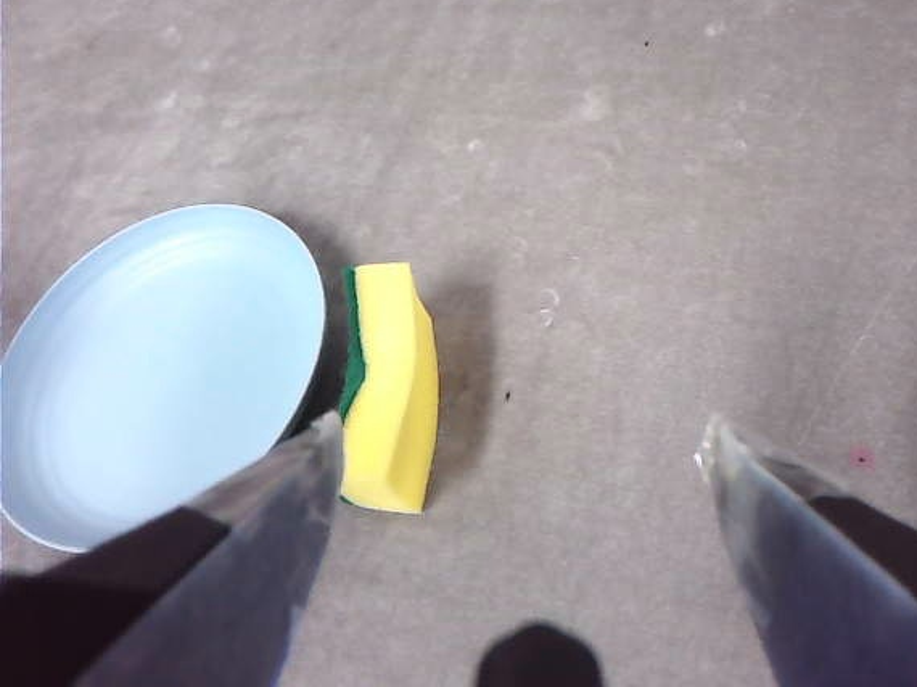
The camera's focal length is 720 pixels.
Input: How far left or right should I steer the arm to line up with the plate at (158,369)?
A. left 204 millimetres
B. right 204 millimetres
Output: A
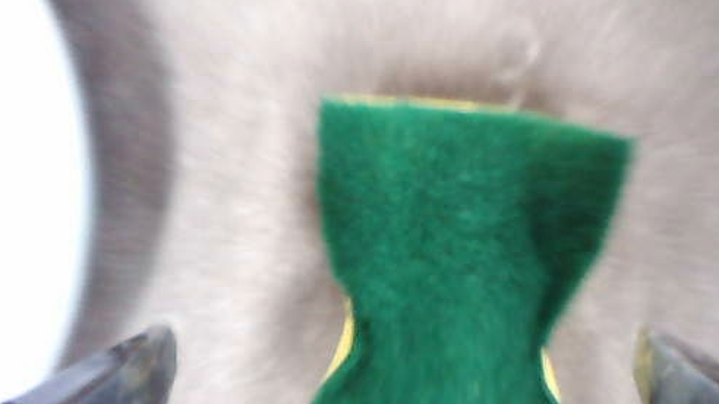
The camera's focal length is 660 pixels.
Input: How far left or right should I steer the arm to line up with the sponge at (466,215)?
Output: right 12 millimetres
